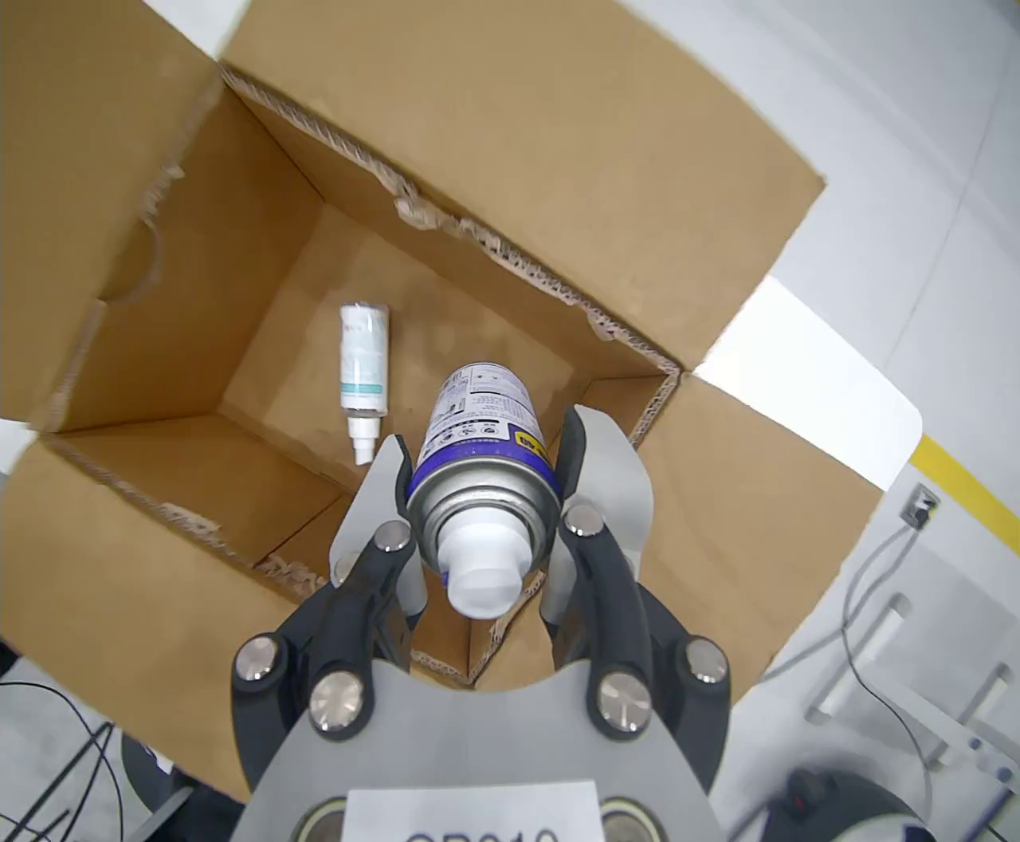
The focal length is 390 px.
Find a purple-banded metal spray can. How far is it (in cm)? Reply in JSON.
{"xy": [478, 488], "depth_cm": 9.5}
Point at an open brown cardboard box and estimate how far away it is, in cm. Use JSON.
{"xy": [557, 159], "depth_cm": 19.1}
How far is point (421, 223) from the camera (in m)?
0.211
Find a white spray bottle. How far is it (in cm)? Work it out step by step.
Location: (363, 363)
Endpoints: (364, 304), (364, 466)
Apparent span = 466 - 304 = 162 px
Real span: about 13.8 cm
Depth = focal length * real span / apparent span = 390 * 13.8 / 162 = 33.2 cm
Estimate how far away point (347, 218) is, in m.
0.333
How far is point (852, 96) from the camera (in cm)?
94.6
